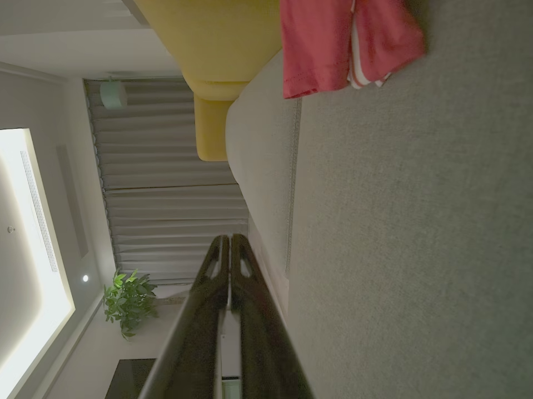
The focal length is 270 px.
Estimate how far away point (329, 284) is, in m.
0.268
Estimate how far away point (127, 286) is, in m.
3.264
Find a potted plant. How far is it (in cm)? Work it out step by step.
Position in the image: (129, 308)
Edges: (128, 277), (131, 335)
Span in pixels = √((131 - 128)² + (335 - 277)²) = 58 px
Physical span ≈ 67.7 cm
Distance from the camera = focal length · physical span / span in pixels = 270 · 67.7 / 58 = 315.2 cm
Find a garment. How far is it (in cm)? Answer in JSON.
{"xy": [351, 39], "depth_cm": 17.6}
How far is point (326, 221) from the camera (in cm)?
27.4
